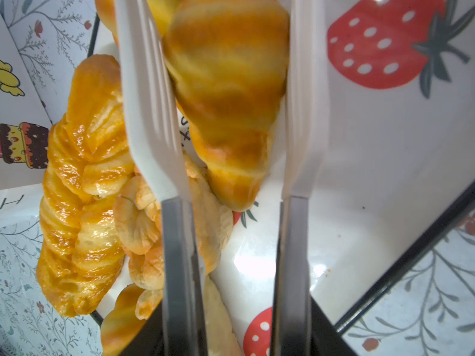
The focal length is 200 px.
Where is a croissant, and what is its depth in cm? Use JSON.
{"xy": [91, 166], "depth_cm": 15.2}
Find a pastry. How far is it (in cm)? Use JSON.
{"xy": [137, 206], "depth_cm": 13.0}
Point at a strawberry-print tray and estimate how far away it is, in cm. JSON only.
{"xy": [427, 73], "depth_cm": 10.1}
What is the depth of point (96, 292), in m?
0.192
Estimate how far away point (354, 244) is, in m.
0.125
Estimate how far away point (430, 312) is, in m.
0.118
